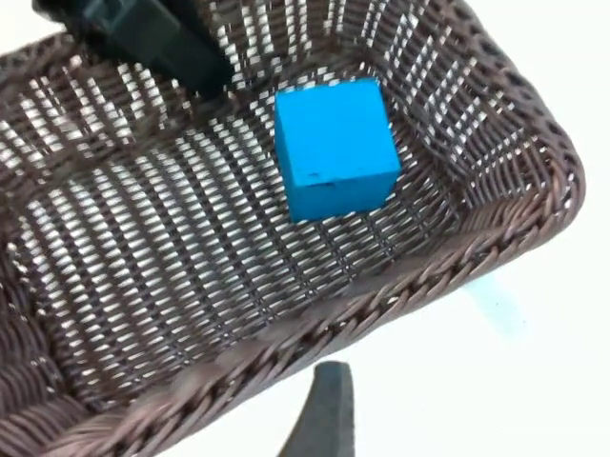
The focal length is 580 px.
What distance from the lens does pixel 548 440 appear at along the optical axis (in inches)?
12.64

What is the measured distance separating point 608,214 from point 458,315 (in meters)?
0.12

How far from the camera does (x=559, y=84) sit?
417 millimetres

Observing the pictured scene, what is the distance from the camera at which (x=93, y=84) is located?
0.32 meters

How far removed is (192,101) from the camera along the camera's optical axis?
35.9cm

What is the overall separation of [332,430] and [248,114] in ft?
1.03

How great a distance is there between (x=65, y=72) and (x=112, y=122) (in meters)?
0.05

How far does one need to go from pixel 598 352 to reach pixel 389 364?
123mm

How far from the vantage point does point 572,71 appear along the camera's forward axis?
423mm

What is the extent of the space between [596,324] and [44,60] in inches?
13.33

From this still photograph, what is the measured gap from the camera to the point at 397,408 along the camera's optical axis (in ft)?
1.08

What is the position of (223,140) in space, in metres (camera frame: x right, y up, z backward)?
(-0.051, 0.067, -0.372)

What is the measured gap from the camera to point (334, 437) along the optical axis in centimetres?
8.5

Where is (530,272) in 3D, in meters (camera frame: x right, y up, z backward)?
(0.141, -0.017, -0.364)

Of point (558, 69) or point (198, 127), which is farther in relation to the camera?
point (558, 69)

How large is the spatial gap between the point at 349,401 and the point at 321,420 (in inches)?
0.48

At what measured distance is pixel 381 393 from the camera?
13.06 inches

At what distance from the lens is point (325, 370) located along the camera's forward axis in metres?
0.11

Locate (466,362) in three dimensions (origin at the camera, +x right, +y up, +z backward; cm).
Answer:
(9.4, -6.8, -33.9)
